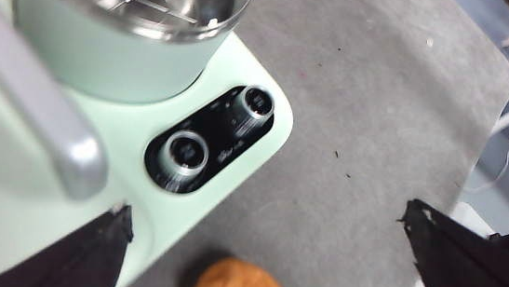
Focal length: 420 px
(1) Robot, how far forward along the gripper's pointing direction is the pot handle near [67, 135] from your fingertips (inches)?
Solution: 3.9 in more.
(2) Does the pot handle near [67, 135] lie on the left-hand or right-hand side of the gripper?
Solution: Going by the photo, left.
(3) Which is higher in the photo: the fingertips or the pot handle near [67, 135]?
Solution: In the photo, the pot handle near [67, 135] appears higher than the fingertips.
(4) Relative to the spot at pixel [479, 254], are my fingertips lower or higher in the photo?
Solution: In the photo, the fingertips appear higher than the spot at pixel [479, 254].
